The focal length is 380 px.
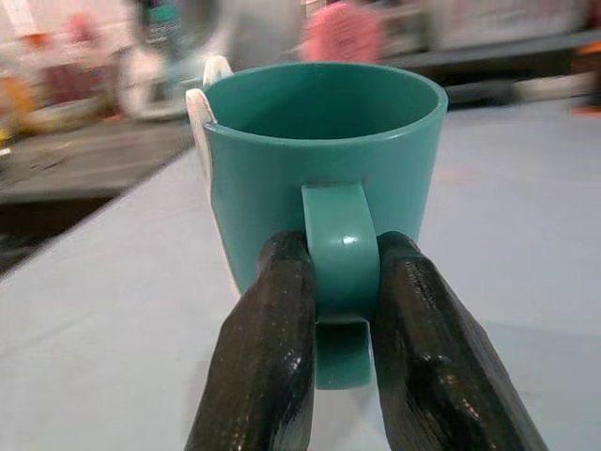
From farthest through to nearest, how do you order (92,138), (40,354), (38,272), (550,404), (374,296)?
(92,138) > (38,272) > (40,354) > (550,404) > (374,296)

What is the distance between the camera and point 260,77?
0.16 m

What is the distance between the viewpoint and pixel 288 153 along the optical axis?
3.58 inches

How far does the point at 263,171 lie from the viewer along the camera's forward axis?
0.10 metres

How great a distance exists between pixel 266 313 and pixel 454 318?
0.03 m

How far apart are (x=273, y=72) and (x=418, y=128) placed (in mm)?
82

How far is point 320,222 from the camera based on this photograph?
84mm

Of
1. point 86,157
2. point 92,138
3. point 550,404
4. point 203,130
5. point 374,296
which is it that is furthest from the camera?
point 92,138

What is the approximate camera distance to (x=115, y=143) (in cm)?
80.1

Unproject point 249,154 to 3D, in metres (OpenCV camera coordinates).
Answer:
(-0.013, -0.016, 0.096)

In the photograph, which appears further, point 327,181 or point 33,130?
point 33,130

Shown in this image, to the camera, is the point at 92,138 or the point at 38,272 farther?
the point at 92,138

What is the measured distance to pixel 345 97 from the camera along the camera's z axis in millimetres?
162

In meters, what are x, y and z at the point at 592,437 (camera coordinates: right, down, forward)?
(0.117, 0.087, 0.151)

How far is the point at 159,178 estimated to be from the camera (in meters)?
0.54

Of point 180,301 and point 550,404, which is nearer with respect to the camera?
point 550,404

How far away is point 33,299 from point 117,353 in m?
0.12

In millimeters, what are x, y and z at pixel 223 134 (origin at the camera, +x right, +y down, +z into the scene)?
(-19, -22, 99)

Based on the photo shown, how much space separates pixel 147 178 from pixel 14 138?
64.4cm

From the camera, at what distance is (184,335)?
23.5 centimetres

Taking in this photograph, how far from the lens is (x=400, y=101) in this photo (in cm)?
14.5

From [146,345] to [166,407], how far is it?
0.05 meters
